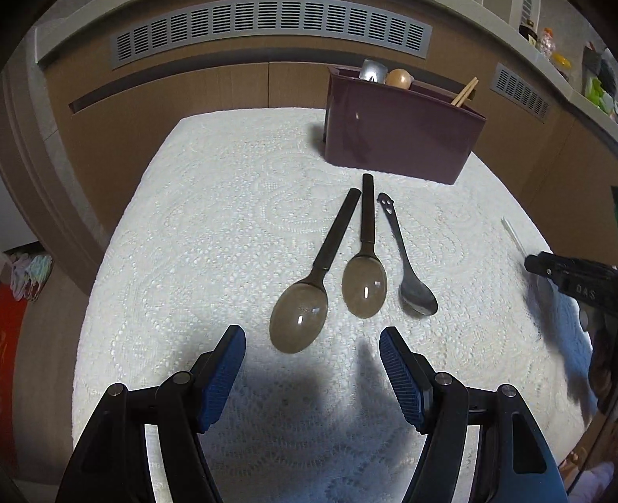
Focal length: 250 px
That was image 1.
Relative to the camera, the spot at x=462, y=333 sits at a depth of 15 cm.
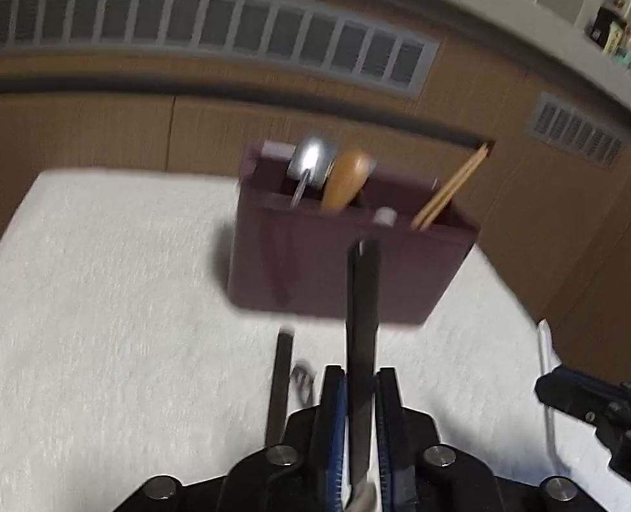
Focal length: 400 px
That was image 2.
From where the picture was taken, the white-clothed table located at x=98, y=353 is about 24 cm away.
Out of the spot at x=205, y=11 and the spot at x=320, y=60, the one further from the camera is the spot at x=320, y=60.
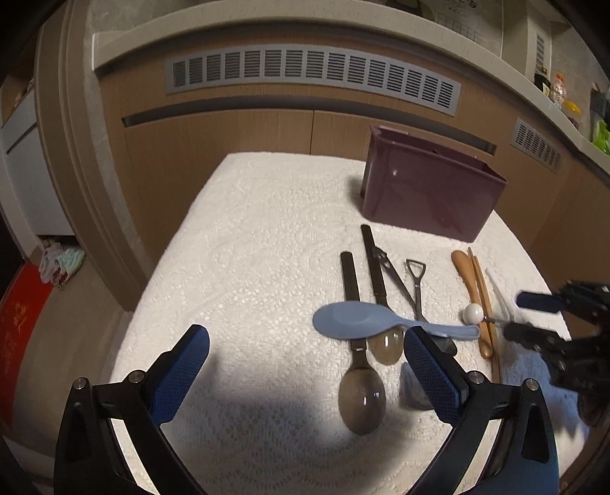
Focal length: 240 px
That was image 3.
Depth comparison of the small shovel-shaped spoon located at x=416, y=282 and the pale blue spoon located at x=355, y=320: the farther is the small shovel-shaped spoon.
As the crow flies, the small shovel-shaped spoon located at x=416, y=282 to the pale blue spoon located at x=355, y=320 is 9 cm.
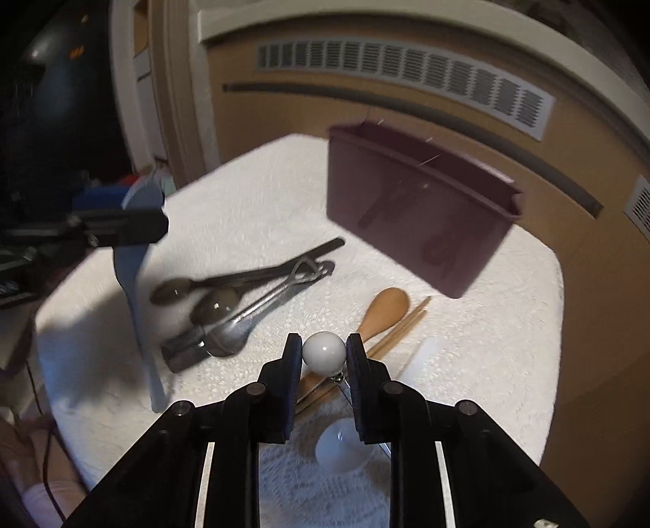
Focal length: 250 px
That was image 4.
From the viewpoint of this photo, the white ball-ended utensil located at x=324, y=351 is 11 cm away.
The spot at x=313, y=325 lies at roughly 19 cm from the camera.
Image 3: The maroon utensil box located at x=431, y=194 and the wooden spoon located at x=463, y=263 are 9 cm apart.
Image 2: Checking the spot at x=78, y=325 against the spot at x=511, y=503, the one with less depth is the spot at x=511, y=503.
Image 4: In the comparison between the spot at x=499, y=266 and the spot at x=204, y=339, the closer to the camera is the spot at x=204, y=339.
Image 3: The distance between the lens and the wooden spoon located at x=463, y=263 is 23 cm.
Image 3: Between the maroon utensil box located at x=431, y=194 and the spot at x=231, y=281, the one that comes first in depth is the spot at x=231, y=281.
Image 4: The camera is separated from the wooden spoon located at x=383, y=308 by 20 cm.
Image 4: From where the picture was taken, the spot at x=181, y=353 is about 16 cm away.
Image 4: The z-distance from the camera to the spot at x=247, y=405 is 7 cm.
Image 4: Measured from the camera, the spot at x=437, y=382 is 16 cm away.
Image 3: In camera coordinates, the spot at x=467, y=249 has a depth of 26 cm.
